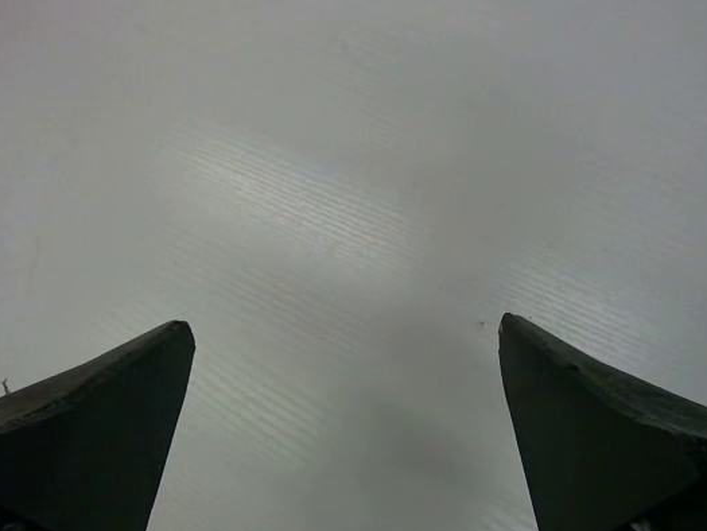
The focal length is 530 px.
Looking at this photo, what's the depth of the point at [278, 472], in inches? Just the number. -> 11
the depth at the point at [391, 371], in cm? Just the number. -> 28
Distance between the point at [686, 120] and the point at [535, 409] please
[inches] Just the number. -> 9
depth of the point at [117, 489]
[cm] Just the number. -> 11
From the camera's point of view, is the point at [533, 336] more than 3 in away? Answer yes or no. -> yes
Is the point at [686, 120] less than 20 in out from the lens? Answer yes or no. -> yes
